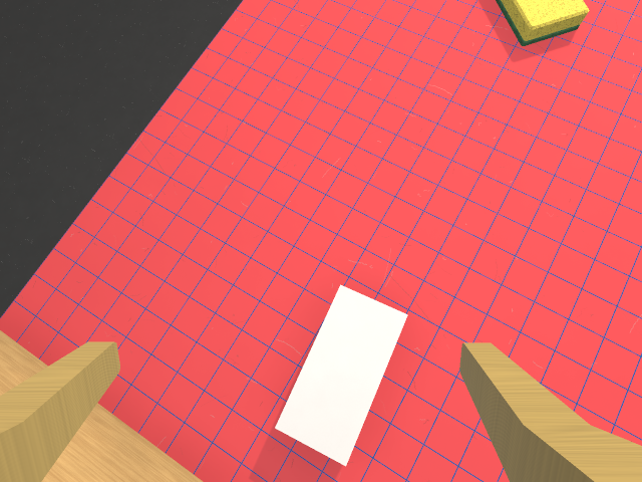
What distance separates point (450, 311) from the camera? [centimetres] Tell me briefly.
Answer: The range from the camera to point (450, 311) is 34.3 cm.
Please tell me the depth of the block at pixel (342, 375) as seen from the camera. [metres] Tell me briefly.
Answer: In this image, the depth of the block at pixel (342, 375) is roughly 0.304 m.
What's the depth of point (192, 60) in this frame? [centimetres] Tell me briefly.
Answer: The distance between the lens and point (192, 60) is 150.9 cm.
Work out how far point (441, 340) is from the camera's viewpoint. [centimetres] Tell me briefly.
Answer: Looking through the camera, point (441, 340) is about 33.7 cm away.
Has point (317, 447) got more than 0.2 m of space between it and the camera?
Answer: Yes.
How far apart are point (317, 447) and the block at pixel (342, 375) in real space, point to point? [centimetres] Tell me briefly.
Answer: Point (317, 447) and the block at pixel (342, 375) are 5.2 cm apart.
